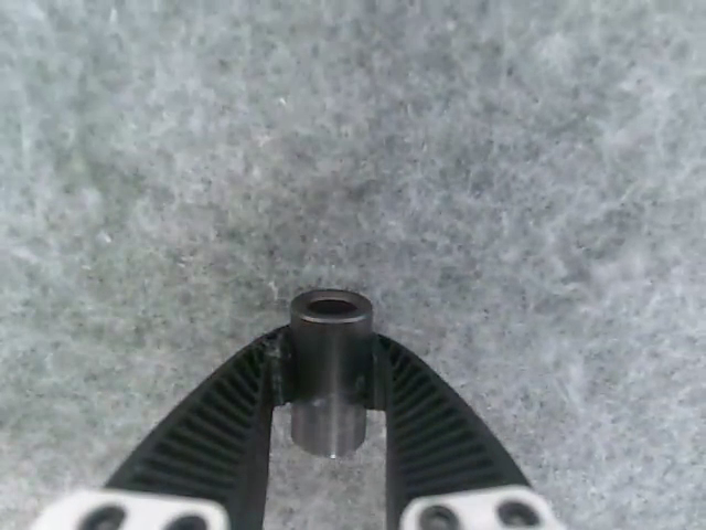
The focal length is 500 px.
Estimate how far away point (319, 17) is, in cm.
11.3
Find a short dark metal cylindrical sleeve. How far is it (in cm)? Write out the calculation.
Pixel: (332, 320)
Edges: (332, 290), (332, 457)
Size in the image = 457 - 290 = 167 px
True size ≈ 3.9 cm
Depth = focal length · true size / size in the image = 500 · 3.9 / 167 = 11.7 cm
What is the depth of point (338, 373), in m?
0.111
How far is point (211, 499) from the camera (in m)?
0.078
